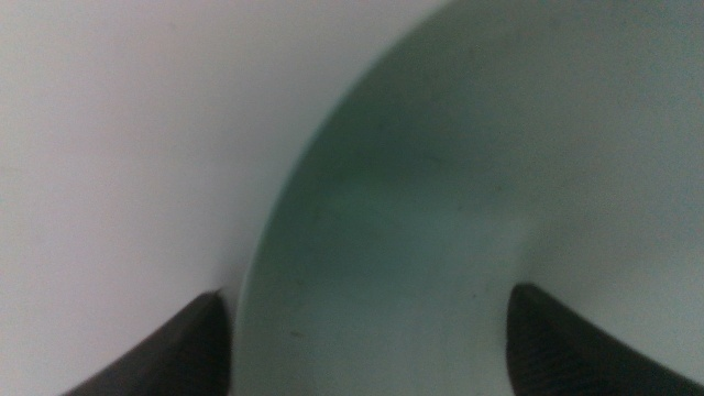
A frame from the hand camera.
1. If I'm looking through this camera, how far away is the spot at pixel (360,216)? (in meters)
0.126 meters
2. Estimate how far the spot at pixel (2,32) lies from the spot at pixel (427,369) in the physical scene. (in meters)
0.138 meters
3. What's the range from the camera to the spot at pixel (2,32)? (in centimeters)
12.2 centimeters
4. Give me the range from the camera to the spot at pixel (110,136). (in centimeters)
12.6 centimeters
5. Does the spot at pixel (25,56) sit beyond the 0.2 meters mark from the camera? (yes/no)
no
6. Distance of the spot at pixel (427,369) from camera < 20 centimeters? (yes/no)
yes
